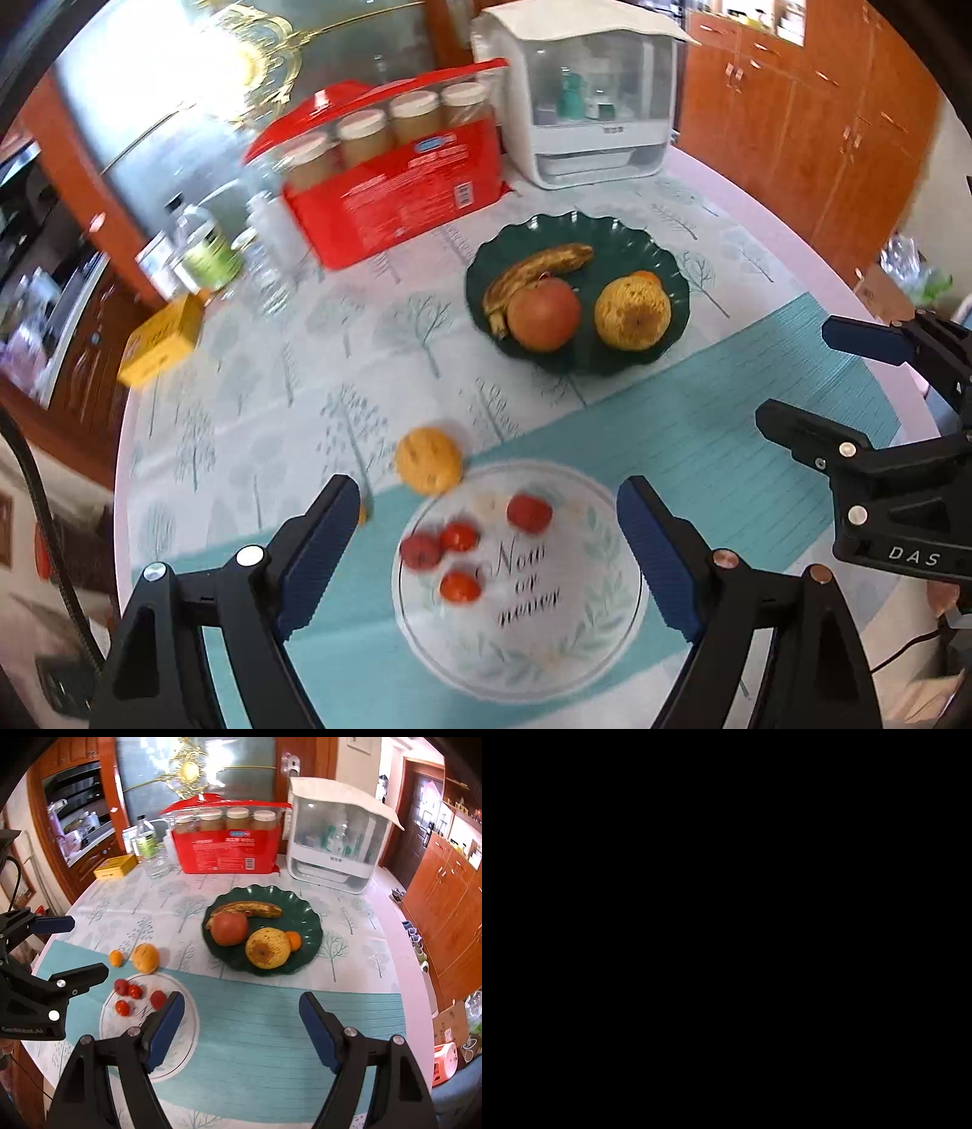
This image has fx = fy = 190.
Comparing the dark green scalloped plate at column 307, row 918 and the red apple at column 229, row 929, the more distant object is the dark green scalloped plate.
The distance from the camera to the small kumquat at column 116, row 958 comes out to 0.31 m.
The estimated depth of the rough yellow pear at column 268, row 948 from the camera is 0.27 m.
